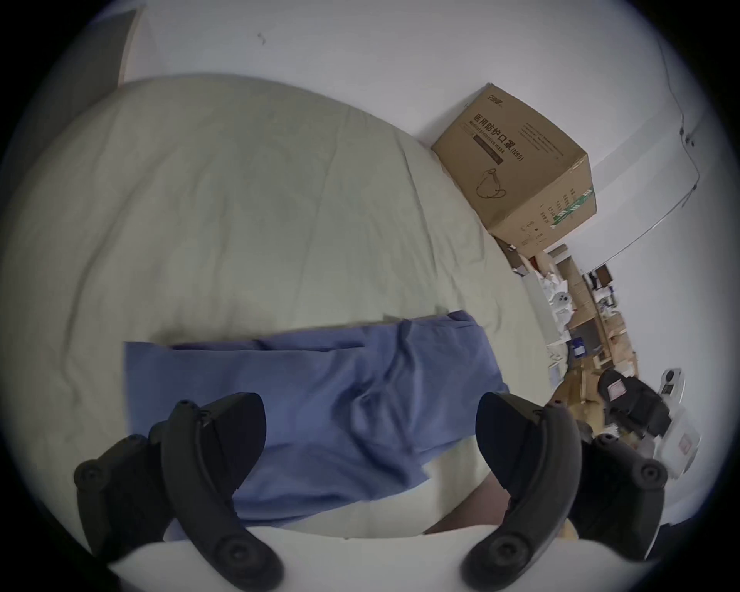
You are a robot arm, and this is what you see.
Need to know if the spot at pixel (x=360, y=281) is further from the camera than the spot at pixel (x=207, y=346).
yep
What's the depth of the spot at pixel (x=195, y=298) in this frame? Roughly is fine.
around 154 mm
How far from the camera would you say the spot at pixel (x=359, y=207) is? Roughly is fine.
around 334 mm
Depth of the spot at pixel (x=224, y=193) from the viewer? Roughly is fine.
around 212 mm
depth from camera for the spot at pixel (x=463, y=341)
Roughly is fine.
around 297 mm
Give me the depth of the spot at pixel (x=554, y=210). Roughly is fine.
around 616 mm
